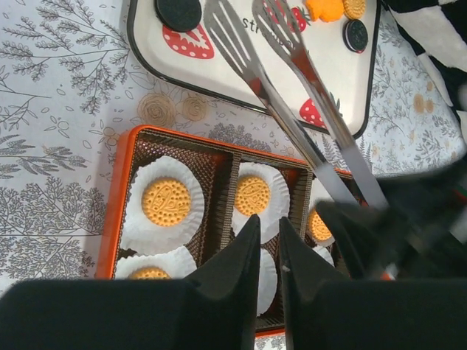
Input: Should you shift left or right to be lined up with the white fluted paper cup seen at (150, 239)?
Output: left
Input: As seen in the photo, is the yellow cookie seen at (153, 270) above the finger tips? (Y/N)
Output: N
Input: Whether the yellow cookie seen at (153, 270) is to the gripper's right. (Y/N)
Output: N
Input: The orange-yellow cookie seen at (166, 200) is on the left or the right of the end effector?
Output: left
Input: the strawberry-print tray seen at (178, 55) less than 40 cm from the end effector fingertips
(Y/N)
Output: Y
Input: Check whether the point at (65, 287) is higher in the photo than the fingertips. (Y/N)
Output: N
